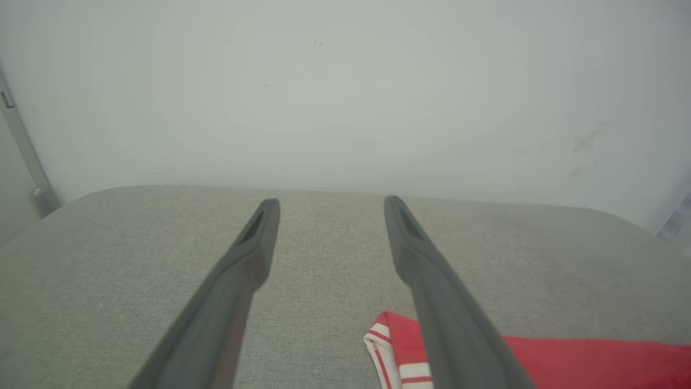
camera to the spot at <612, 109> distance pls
Close to 65.9 centimeters.

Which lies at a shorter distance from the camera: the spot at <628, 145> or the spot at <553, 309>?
Going with the spot at <553, 309>.

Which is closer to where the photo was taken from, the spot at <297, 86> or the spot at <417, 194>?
It looks like the spot at <297, 86> is nearer.

